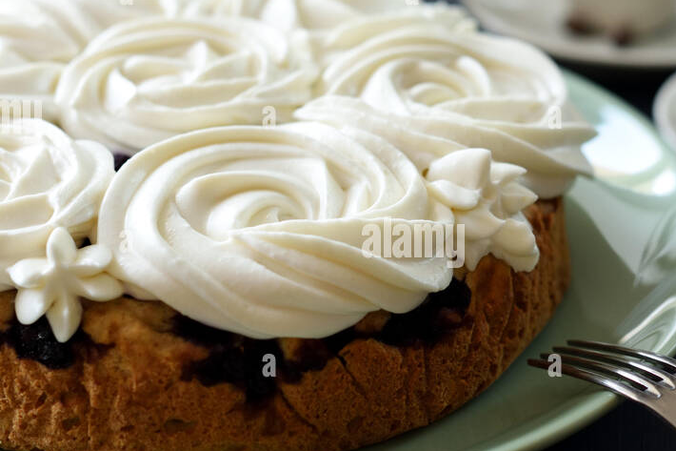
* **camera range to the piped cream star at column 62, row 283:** 47.1 centimetres
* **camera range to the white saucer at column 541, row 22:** 70.2 centimetres
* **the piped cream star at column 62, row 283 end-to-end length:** 2.6 centimetres
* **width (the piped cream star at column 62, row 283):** 1.8 centimetres
